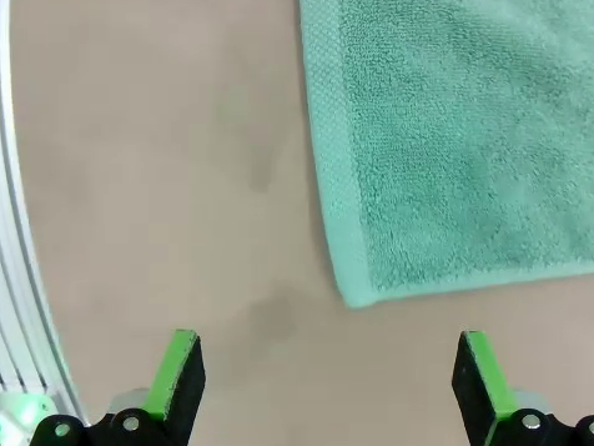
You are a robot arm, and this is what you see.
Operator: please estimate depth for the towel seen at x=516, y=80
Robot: Estimated at 188 mm.
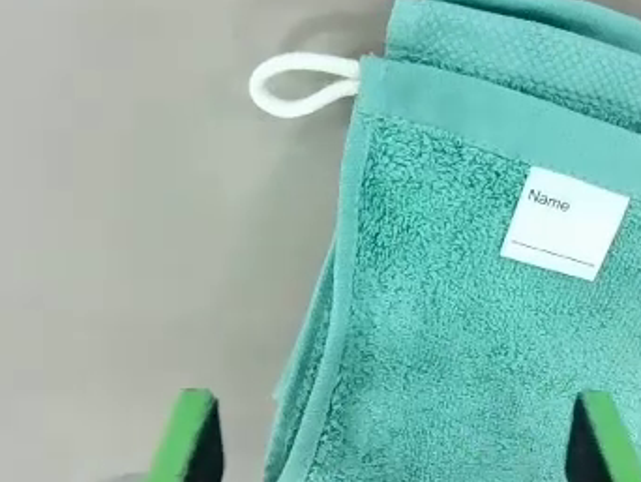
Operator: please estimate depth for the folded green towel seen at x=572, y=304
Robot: Estimated at 194 mm.
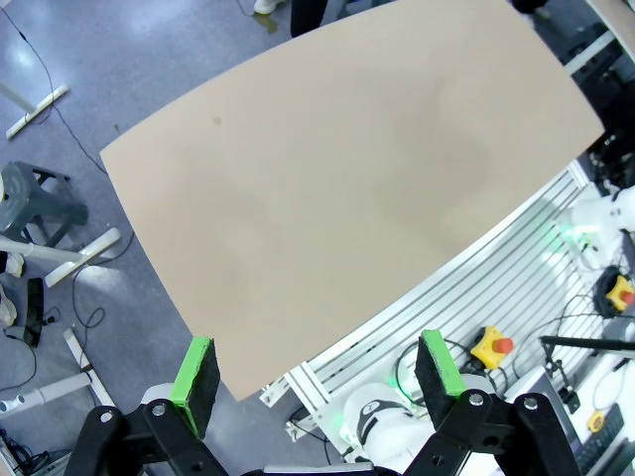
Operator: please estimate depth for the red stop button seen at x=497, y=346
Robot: Estimated at 725 mm.
